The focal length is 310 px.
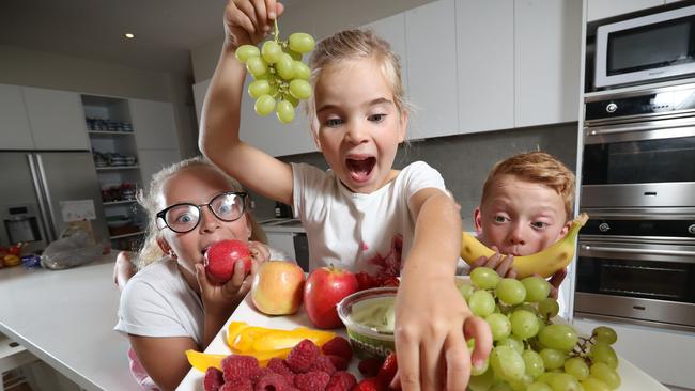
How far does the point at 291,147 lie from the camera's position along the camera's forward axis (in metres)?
2.96

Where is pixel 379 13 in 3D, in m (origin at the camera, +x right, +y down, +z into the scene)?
(0.26, -1.48, 2.55)

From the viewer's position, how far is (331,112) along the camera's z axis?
2.05 ft

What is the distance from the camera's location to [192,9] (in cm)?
277

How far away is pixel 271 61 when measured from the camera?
1.37 feet

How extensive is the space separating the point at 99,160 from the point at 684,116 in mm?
5085

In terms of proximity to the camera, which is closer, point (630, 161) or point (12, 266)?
point (630, 161)

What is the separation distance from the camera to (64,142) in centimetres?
336

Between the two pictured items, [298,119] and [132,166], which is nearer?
[298,119]

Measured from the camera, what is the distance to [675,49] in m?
1.47

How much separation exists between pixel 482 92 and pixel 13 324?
2.56m

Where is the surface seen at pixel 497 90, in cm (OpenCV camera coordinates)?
(97, -68, 203)

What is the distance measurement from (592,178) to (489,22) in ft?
3.67

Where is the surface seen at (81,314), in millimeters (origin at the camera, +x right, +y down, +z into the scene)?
(-979, 439, 1156)

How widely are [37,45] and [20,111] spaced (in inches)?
29.4

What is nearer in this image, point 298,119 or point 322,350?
point 322,350

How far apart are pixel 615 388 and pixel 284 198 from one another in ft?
2.33

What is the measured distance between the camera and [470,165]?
8.09ft

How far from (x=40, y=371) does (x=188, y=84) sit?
3919 millimetres

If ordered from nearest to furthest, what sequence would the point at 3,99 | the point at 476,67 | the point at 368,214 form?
the point at 368,214 → the point at 476,67 → the point at 3,99

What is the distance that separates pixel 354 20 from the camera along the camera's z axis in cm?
264

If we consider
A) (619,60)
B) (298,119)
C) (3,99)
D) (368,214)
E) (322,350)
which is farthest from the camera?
(3,99)

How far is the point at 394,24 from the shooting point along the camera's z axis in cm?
229
